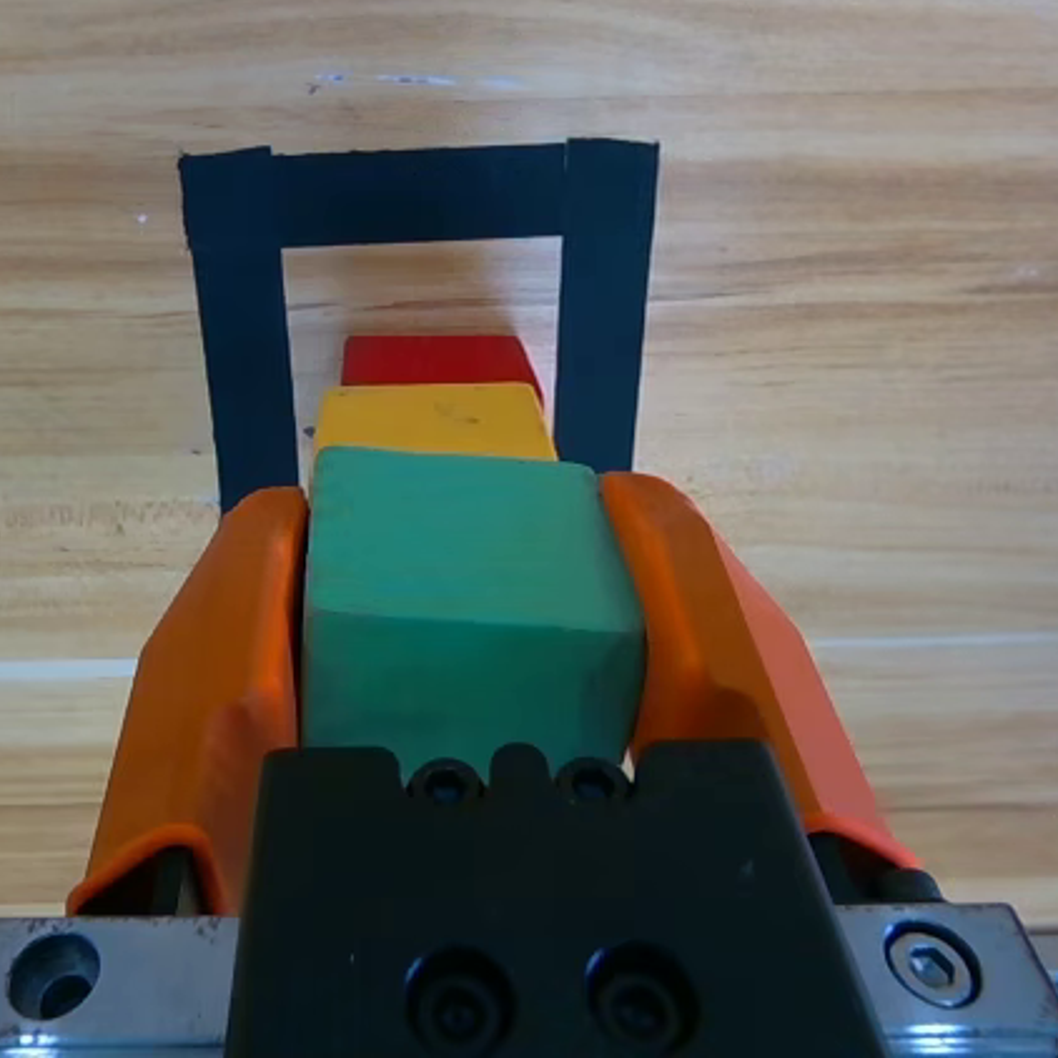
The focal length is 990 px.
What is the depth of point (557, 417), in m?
0.236
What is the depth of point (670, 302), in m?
0.225
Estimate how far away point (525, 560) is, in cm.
11.9
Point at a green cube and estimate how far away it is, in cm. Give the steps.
Pixel: (475, 625)
Opposite edges: (303, 606), (644, 629)
Span in the image = sqrt((644 - 303)^2 + (629 - 606)^2) = 342 px
True span ≈ 3.8 cm
Distance from the camera = focal length * true span / span in the image = 990 * 3.8 / 342 = 11.0 cm
